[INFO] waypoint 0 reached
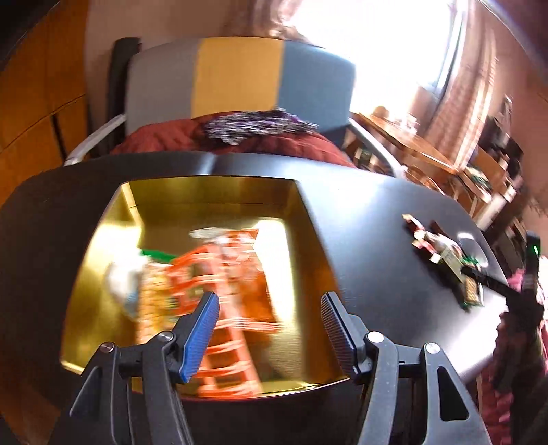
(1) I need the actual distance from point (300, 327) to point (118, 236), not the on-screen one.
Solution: 27.6 centimetres
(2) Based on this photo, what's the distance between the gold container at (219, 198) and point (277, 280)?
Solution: 15.4 centimetres
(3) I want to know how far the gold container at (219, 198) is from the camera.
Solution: 31.3 centimetres
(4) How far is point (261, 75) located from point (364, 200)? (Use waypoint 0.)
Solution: 74.1 centimetres
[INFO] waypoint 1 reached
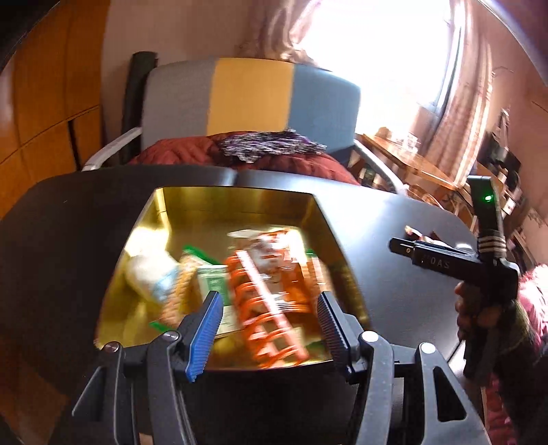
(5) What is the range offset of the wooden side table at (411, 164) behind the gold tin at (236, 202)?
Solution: 49.5 centimetres
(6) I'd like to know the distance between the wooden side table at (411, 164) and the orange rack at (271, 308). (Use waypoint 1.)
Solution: 107.9 centimetres
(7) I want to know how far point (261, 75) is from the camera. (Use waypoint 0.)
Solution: 71.7 centimetres
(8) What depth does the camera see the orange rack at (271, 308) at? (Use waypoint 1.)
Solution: 18.0 centimetres
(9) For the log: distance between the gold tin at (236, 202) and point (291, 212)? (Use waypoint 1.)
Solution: 9.8 centimetres
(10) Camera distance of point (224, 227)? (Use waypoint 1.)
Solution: 33.9 centimetres
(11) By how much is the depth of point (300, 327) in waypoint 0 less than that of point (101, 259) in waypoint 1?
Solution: 4.1 centimetres
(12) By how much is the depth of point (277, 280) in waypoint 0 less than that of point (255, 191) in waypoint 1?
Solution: 8.8 centimetres
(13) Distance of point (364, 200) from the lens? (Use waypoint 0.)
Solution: 41.0 centimetres
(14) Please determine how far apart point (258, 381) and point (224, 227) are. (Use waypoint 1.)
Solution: 23.7 centimetres
